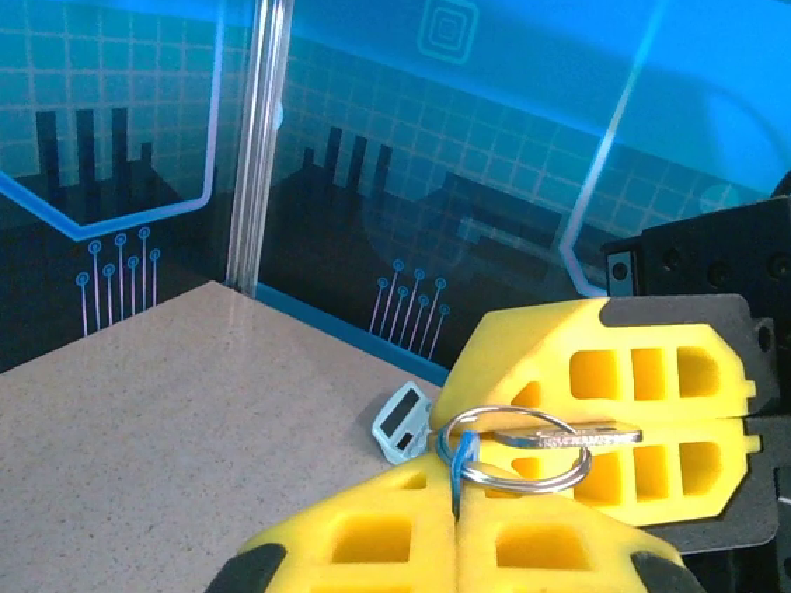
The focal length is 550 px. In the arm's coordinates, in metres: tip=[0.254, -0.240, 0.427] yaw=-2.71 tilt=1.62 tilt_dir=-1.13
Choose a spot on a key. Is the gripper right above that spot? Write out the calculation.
Key: at (586, 435)
Going straight down, the gripper lands: below the picture
Error right in the picture ≈ 0.021 m
Error up in the picture ≈ 0.008 m
Picture right, in the arm's axes = (cos(yaw), sin(yaw)) = (cos(-2.71), sin(-2.71)) = (-0.908, -0.418)
Picture up, in the arm's axes = (-sin(yaw), cos(yaw)) = (0.418, -0.908)
Move = error right × picture right + error up × picture up = 0.021 × (-0.908, -0.418) + 0.008 × (0.418, -0.908) = (-0.016, -0.016) m
Goal = tip + move = (0.254, -0.240) + (-0.016, -0.016) = (0.238, -0.256) m
Distance to move = √((-0.016)² + (-0.016)²) = 0.023 m
Lined up (within 0.02 m)? 0.023 ≥ 0.02, so no
